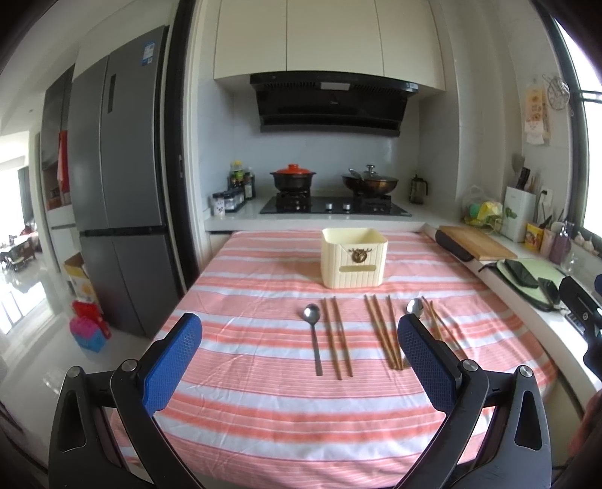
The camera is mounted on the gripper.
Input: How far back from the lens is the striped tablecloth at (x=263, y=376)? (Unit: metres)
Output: Roughly 0.340 metres from the viewpoint.
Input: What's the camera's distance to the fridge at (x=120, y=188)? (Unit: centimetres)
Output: Around 89.4 centimetres.
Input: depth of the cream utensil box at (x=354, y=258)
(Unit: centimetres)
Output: About 55.9 centimetres.
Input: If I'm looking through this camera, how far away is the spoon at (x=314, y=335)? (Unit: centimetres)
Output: About 43.8 centimetres.
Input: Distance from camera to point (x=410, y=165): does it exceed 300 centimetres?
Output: nope
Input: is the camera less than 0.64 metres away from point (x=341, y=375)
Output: yep
